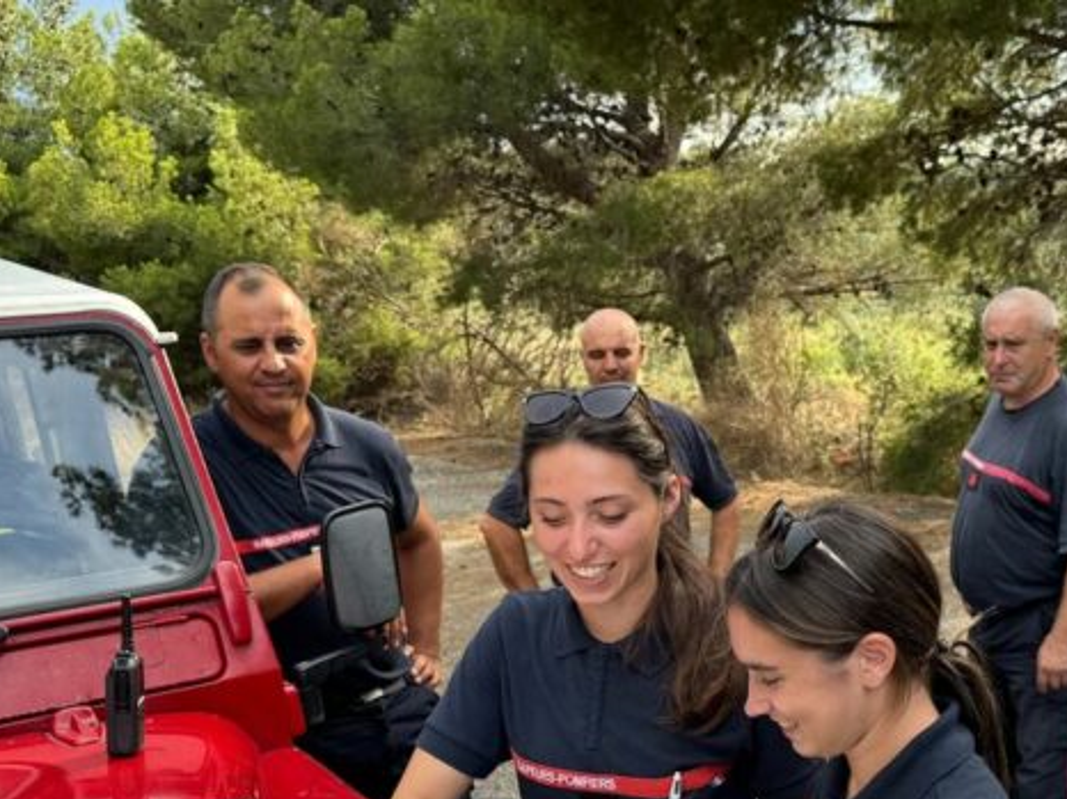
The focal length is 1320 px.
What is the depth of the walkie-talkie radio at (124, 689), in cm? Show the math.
Endpoints: (124, 599), (124, 759)
Physical size ≈ 25.5 cm
Apparent size = 759 − 599 = 160 px
Depth = focal length × physical size / apparent size = 1320 × 25.5 / 160 = 210.4 cm
